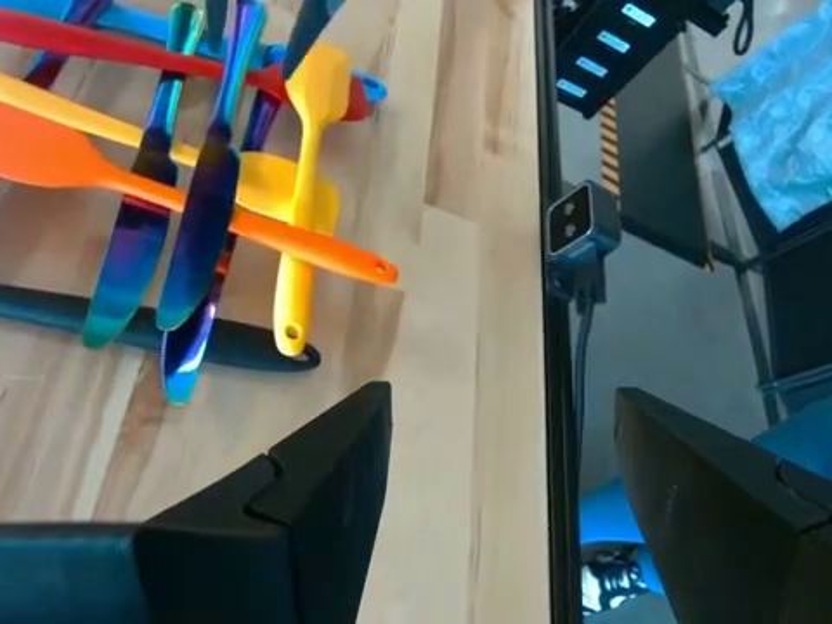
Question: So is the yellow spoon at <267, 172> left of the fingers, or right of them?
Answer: left

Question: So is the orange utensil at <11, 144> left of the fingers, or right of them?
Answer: left

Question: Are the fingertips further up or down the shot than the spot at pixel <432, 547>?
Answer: up

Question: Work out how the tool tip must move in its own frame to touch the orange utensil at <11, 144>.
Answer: left: 7.7 inches, up: 1.7 inches, forward: 5.8 inches

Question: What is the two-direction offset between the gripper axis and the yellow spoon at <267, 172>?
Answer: left: 4.2 inches, up: 1.0 inches

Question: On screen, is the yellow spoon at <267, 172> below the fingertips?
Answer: no

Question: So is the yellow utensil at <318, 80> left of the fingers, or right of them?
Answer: left

